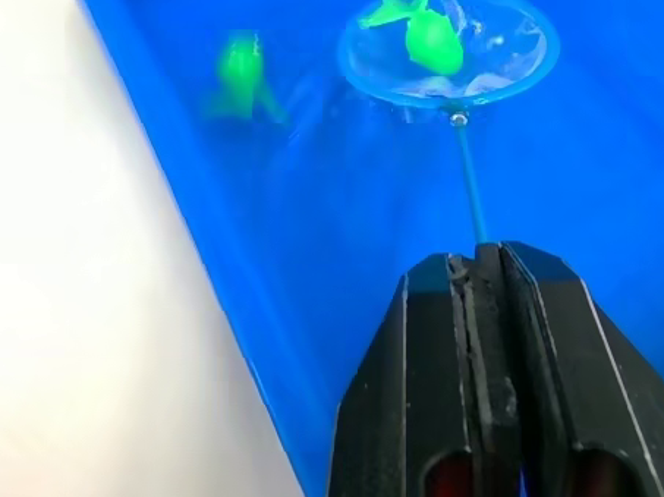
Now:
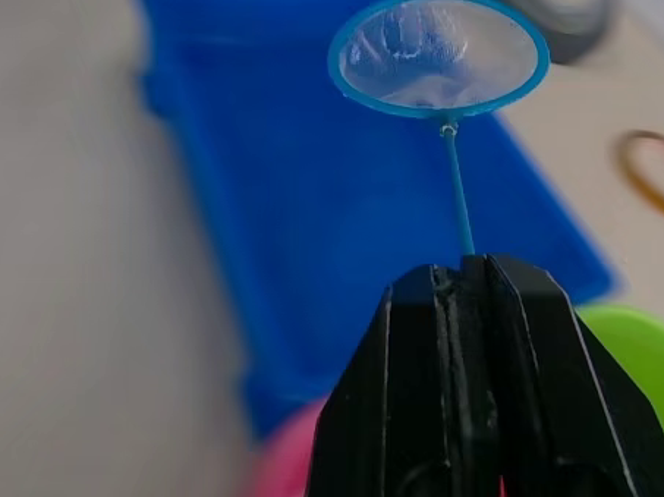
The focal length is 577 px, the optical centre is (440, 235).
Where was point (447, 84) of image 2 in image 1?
moved
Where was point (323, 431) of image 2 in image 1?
on the gripper
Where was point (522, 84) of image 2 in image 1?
moved
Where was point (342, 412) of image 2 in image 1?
on the gripper
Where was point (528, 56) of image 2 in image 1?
moved
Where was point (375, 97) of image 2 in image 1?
moved
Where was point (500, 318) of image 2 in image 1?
on the gripper
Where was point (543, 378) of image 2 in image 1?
on the gripper
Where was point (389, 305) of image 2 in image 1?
on the gripper
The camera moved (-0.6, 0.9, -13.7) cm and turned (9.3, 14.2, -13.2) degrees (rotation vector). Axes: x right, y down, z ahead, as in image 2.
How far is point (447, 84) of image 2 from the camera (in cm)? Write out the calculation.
Same point in image 1: it moved, so can't triangulate
Depth by eye ≈ 19.0 cm
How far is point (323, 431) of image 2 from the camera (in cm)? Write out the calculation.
Same point in image 1: it moves with the camera, so can't triangulate
Depth by eye ≈ 6.1 cm
